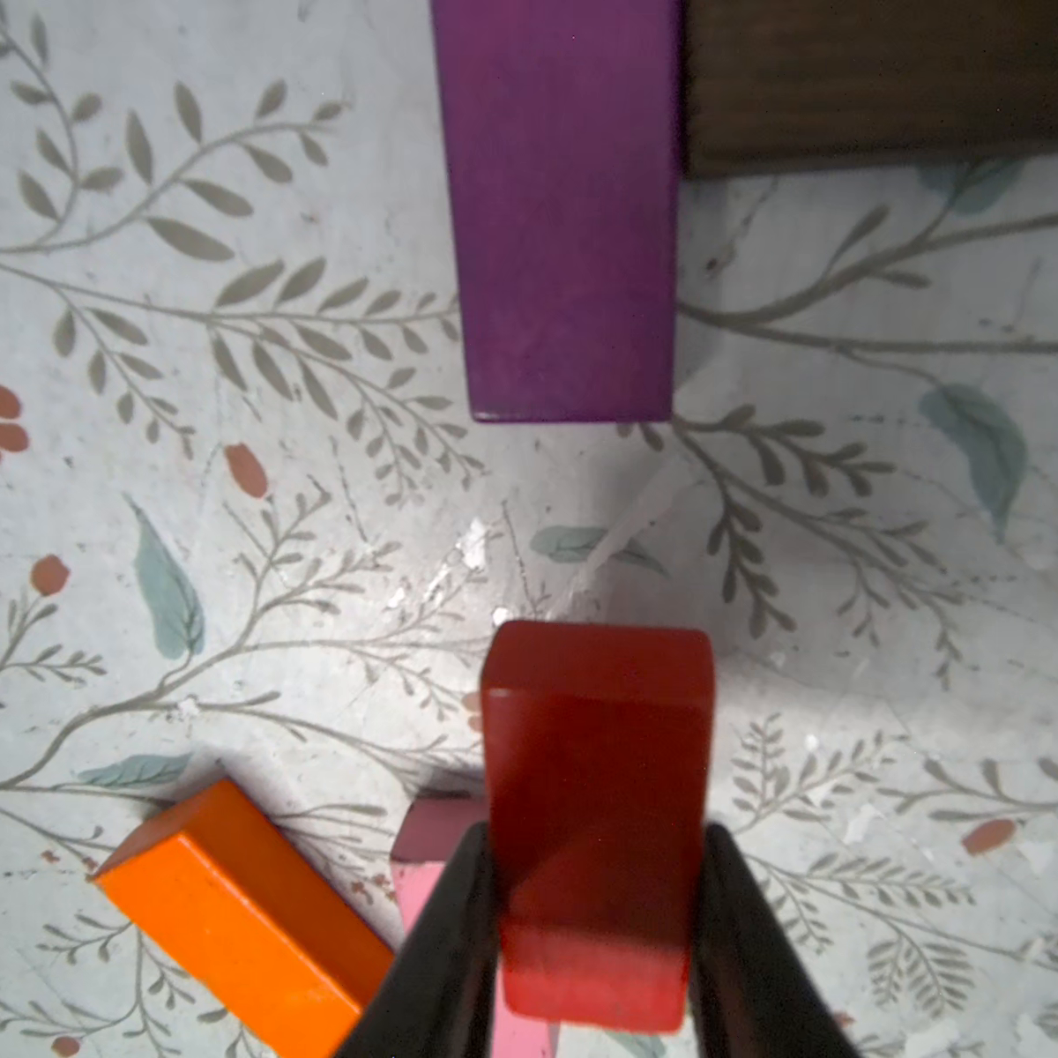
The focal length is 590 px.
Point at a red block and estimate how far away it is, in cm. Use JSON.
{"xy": [597, 696], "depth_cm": 7.0}
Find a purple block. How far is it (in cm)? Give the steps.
Position in the image: (555, 71)
Edge pixels: (452, 210), (674, 210)
Size in the image = 674 − 452 = 222 px
Physical size ≈ 2.8 cm
Distance from the camera = focal length × physical size ÷ size in the image = 590 × 2.8 ÷ 222 = 7.4 cm
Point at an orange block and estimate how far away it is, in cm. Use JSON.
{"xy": [209, 879], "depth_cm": 11.9}
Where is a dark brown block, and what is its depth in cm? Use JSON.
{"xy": [815, 82], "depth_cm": 6.7}
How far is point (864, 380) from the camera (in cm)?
9.2
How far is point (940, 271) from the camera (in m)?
0.086
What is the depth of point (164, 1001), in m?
0.157
